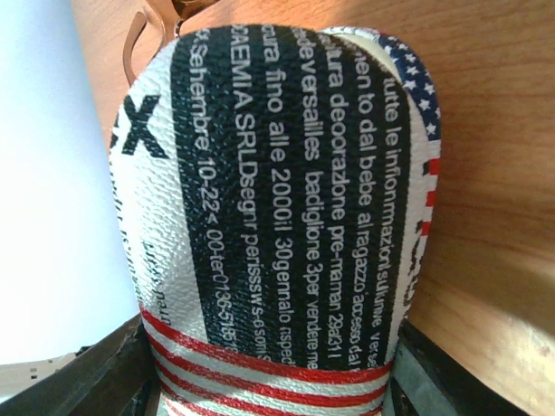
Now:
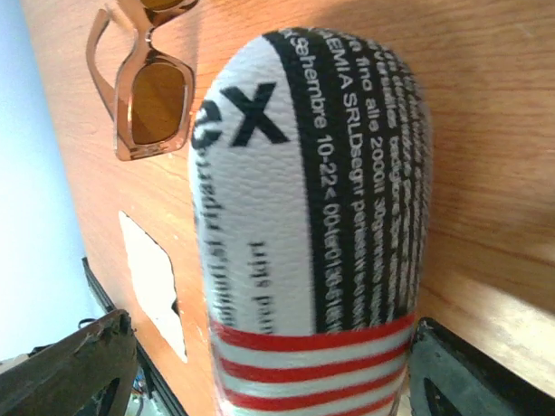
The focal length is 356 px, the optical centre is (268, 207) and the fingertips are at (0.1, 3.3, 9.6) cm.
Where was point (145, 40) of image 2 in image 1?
[173, 34]
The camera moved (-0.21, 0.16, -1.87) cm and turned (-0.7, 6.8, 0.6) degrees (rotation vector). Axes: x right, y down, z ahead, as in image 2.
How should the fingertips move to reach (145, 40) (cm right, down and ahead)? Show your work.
In image 1: (173, 34)
Lens distortion: small
Corrected for the turn = (173, 34) rotated by (0.7, -6.8, -0.6) degrees = (123, 23)
Shift in x = 123 - 145 = -22 px
Pixels from centre = 123 - 268 = -145 px
Depth = (focal length · move right - pixels from centre · move ahead) / shift = (356 · (-0.21) - (-145) · (-1.87)) / (-22) = (-74.76 - 271.15) / (-22) = -345.91 / (-22) = 15.7 cm
Right of the camera ≈ -5.5 cm
Down from the camera ≈ -7.5 cm
Offset = (right, down, depth) - fingertips = (-5.5, -7.5, 15.7) - (0.1, 3.3, 9.6) = (-5.6, -10.8, 6.1) cm
Between the fingers? no
